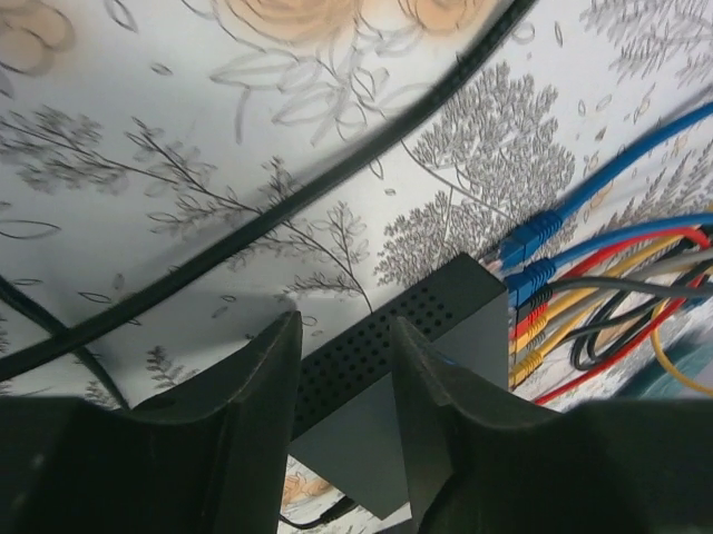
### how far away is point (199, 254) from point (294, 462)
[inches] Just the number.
5.6

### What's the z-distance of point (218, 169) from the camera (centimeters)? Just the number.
10.4

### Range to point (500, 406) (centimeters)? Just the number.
7.1

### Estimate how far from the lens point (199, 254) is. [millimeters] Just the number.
115

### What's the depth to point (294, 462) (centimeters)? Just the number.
21.6

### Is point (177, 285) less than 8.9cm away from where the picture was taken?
Nope.

